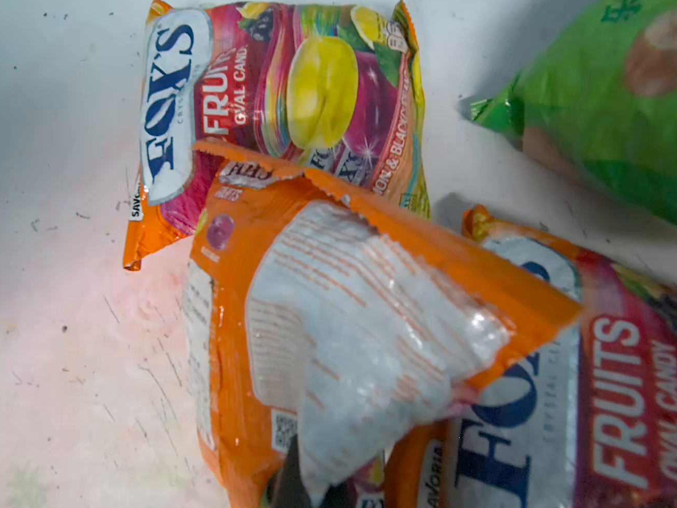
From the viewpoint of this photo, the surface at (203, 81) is 15.0cm away.
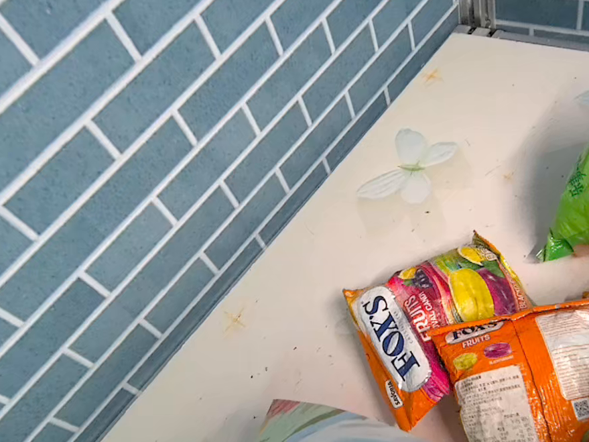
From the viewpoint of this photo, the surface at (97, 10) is 38.3cm away.
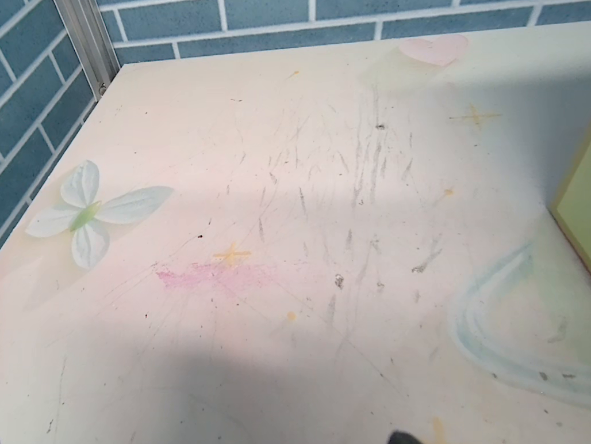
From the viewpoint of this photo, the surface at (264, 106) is 35.0cm away.
